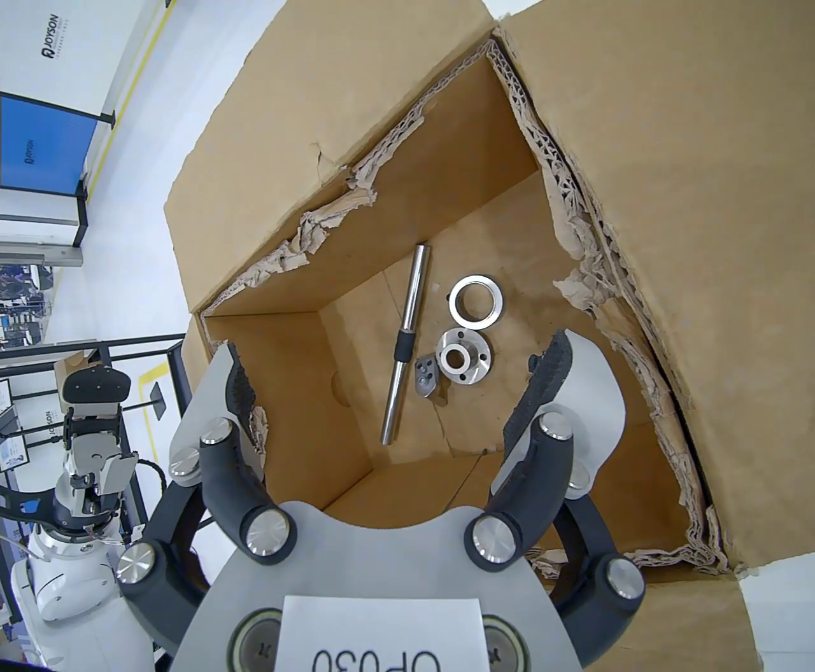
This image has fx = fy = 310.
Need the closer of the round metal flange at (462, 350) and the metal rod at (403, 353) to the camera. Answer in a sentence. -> Of the two, the round metal flange at (462, 350) and the metal rod at (403, 353), the one nearest the camera is the round metal flange.
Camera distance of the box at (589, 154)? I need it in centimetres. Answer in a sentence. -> The camera sees the box at (589, 154) at a depth of 10.6cm.
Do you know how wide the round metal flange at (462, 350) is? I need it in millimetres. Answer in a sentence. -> A gripper closing on the round metal flange at (462, 350) needs an opening of about 53mm.
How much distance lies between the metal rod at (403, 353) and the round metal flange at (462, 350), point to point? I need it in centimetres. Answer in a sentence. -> The distance of the metal rod at (403, 353) from the round metal flange at (462, 350) is about 6.9cm.
